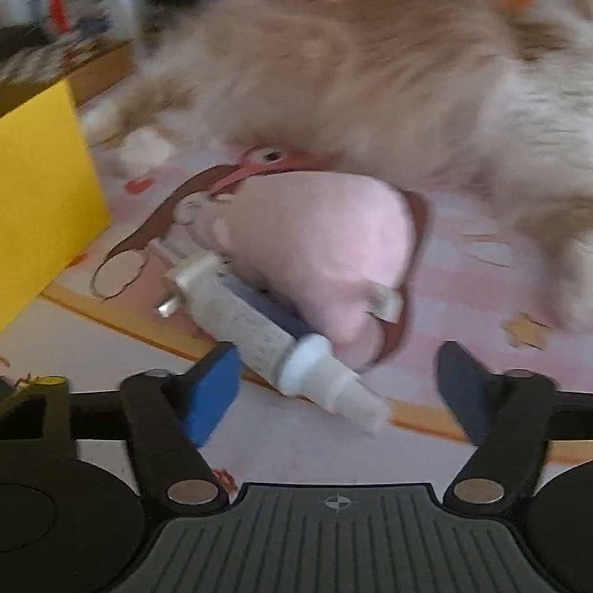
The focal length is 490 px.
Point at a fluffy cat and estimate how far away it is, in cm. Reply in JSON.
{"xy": [546, 106], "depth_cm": 28.7}
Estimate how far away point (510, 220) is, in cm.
31.2
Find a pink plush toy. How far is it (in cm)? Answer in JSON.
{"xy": [329, 241], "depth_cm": 21.6}
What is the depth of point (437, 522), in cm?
5.0
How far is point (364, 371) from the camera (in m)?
0.23
